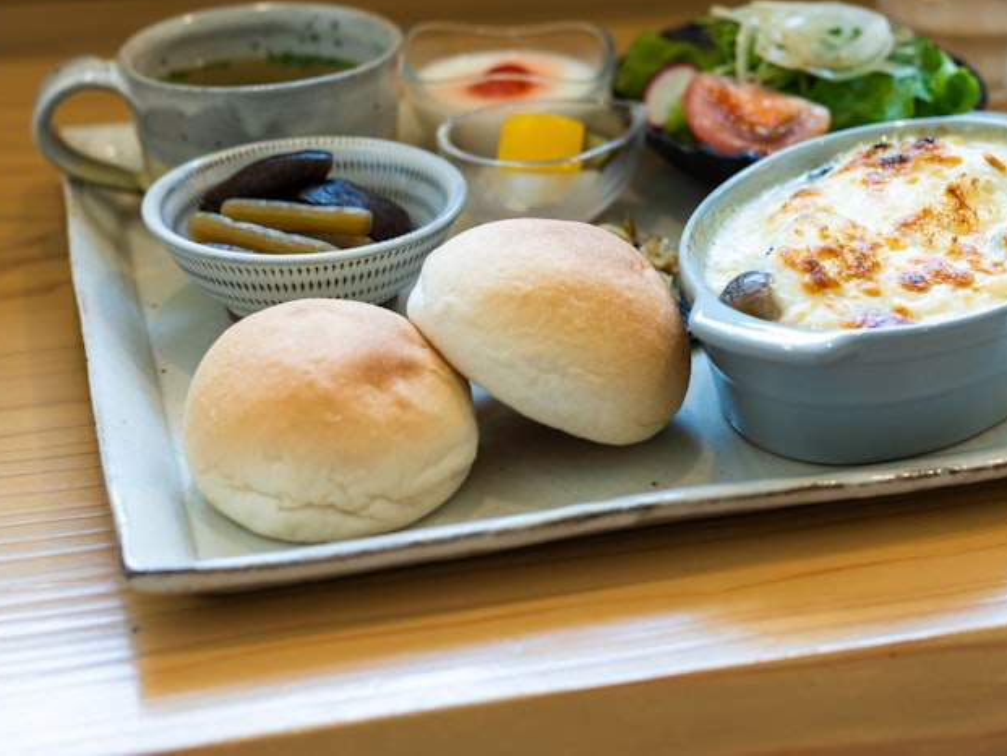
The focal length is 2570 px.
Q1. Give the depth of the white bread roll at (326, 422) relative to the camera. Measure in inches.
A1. Approximately 25.3 inches.

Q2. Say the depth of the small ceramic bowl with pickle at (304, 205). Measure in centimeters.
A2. About 75.8 centimeters.

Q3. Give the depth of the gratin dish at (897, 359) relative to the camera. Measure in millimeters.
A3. Roughly 652 millimeters from the viewpoint.

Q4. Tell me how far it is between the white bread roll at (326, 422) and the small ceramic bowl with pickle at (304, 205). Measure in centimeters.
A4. 13.0 centimeters or so.

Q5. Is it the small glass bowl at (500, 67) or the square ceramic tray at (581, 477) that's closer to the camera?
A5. Going with the square ceramic tray.

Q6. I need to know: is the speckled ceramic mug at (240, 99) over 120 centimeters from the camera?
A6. no

